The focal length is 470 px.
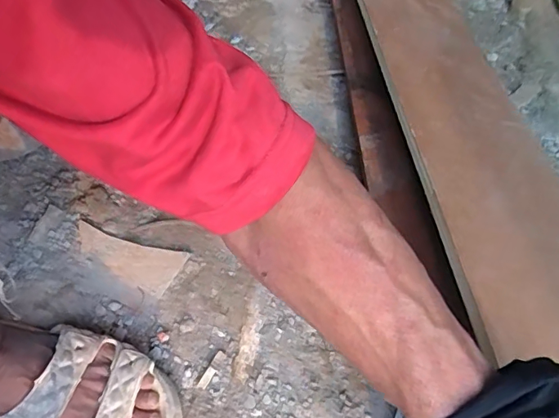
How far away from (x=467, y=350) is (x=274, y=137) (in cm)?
15.2

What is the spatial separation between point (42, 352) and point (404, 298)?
35.4 cm

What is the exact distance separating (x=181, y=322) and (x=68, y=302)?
0.436ft

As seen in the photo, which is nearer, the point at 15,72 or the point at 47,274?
the point at 15,72

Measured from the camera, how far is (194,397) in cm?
47.4

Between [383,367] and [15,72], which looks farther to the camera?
[383,367]

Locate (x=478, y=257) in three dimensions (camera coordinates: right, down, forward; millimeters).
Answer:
(183, 45, 430)

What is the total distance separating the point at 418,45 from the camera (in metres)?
0.739

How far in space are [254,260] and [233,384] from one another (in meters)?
0.269

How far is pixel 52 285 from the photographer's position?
543 millimetres

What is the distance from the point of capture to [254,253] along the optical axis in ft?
0.852

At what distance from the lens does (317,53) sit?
88.8cm

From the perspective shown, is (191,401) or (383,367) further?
(191,401)

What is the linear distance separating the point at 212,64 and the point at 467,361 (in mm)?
198

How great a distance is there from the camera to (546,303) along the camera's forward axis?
441mm

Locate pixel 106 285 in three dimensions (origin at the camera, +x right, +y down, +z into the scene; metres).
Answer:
(-0.204, 0.090, 0.551)

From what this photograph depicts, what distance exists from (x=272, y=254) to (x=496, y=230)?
1.025ft

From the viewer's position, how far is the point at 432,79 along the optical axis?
2.246 ft

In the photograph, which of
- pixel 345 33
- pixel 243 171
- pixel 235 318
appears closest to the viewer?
pixel 243 171

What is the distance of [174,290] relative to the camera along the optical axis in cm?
54.5

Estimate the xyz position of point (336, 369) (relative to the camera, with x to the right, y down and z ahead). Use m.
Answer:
(0.062, 0.174, 0.508)

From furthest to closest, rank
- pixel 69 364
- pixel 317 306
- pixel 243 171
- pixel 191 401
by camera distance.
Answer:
pixel 191 401
pixel 69 364
pixel 317 306
pixel 243 171

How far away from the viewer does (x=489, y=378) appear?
248 mm
